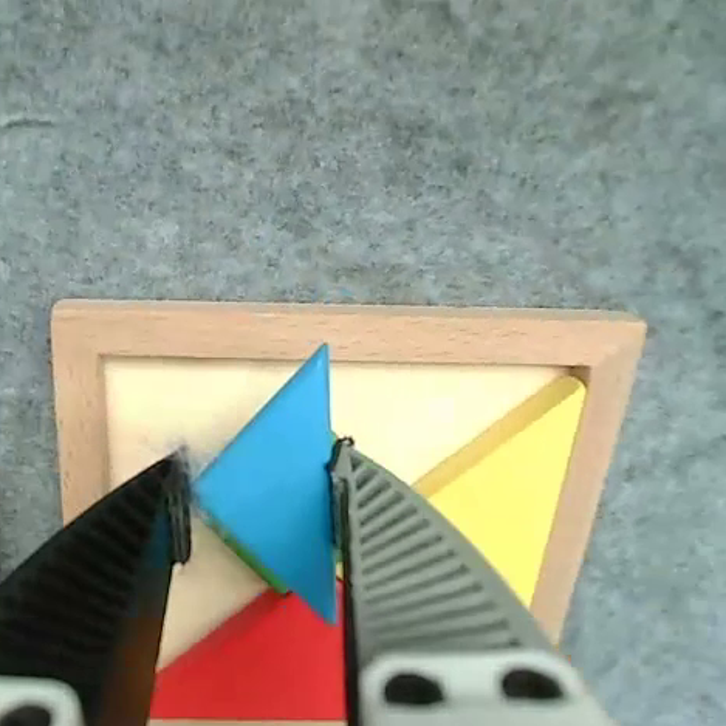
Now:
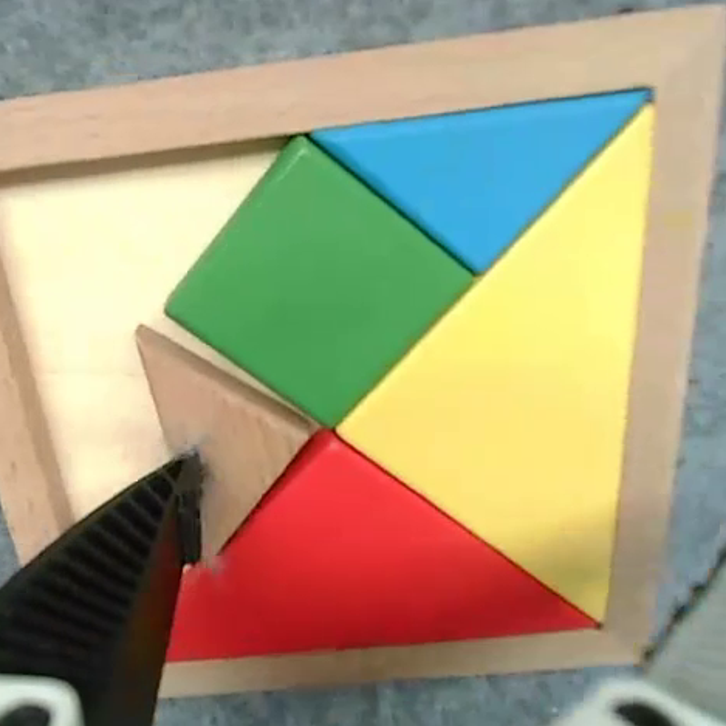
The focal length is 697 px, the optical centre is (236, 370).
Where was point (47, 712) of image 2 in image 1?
on the gripper
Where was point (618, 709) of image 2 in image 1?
on the gripper
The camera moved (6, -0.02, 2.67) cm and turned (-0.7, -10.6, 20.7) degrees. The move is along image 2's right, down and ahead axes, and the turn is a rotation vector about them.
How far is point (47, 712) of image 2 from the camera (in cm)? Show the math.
Match in image 1: it moves with the camera, so can't triangulate
Estimated depth ≈ 7.2 cm
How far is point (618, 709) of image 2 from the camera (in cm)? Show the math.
Match in image 1: it moves with the camera, so can't triangulate
Estimated depth ≈ 7.0 cm
